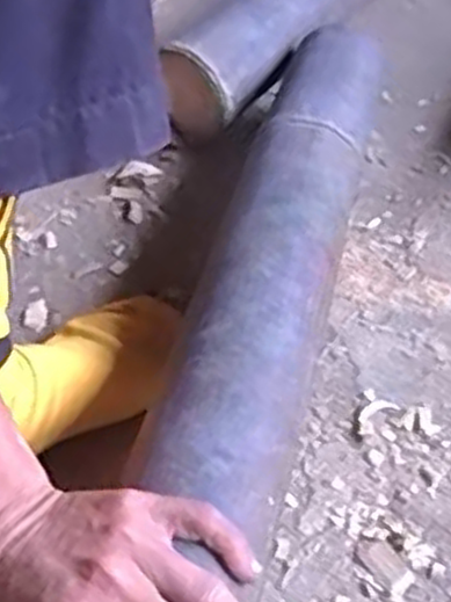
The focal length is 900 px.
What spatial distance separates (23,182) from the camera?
45.2cm

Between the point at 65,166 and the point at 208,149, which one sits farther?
the point at 208,149

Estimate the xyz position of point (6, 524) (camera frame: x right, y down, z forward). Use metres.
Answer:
(-0.093, 0.095, 0.387)

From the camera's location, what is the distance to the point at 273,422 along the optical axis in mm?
452

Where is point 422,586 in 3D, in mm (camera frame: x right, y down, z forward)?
(110, 159, 493)

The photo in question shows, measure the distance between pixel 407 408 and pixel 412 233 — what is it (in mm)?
161

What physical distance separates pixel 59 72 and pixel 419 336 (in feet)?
0.991

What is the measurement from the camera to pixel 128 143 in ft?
1.539

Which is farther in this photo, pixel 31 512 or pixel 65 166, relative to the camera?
pixel 65 166

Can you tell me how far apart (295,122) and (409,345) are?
0.173 metres

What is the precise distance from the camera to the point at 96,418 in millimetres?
533

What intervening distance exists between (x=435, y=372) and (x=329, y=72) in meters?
0.245

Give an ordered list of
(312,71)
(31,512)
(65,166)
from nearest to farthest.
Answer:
(31,512) < (65,166) < (312,71)

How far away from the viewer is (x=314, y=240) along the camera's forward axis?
1.793ft

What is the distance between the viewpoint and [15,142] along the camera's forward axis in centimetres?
44.1

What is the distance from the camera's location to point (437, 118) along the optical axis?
759mm

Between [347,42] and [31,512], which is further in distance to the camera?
[347,42]

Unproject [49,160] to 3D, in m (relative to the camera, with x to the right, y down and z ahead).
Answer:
(-0.088, -0.070, 0.453)

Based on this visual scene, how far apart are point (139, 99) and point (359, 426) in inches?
9.55

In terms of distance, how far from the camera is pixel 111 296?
2.103 feet

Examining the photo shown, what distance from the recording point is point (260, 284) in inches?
20.01

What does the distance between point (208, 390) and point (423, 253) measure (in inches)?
10.69

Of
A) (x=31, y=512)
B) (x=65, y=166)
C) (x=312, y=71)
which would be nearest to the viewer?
(x=31, y=512)
